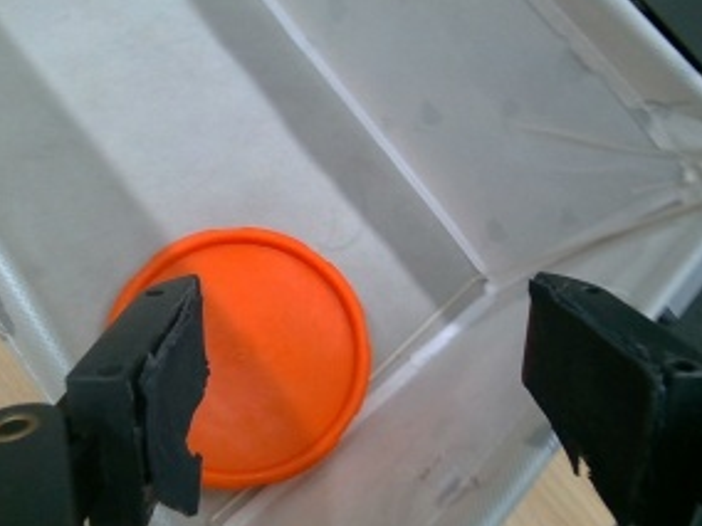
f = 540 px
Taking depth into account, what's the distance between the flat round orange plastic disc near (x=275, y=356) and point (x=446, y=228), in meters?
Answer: Just about 0.167 m.
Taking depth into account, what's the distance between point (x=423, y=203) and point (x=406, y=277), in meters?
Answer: Just about 0.062 m.
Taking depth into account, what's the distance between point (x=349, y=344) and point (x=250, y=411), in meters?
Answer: Just about 0.071 m.
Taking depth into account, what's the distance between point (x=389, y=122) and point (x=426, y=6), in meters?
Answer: Just about 0.090 m.
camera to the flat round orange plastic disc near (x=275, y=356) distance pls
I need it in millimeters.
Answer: The camera is 309 mm from the flat round orange plastic disc near (x=275, y=356).
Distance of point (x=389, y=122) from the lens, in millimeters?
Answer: It's about 401 mm away.
